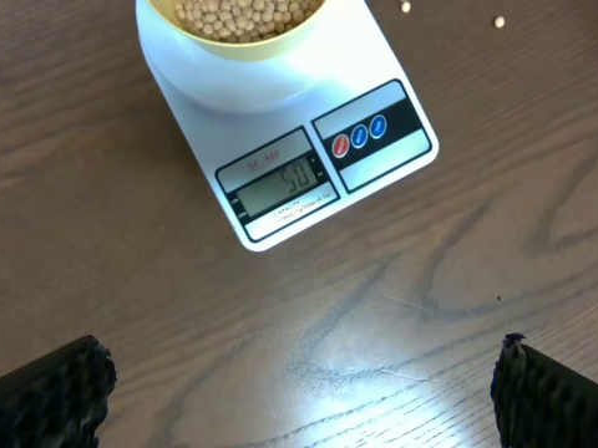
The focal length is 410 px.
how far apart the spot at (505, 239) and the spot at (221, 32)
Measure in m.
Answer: Just about 0.235 meters.
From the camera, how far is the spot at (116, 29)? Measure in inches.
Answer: It's about 11.8 inches away.
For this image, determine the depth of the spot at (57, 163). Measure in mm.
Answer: Looks like 293 millimeters.
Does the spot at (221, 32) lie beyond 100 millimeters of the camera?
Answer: yes
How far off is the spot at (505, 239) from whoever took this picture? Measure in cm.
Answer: About 28.6 centimeters from the camera.
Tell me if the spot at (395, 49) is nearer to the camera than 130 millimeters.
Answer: no
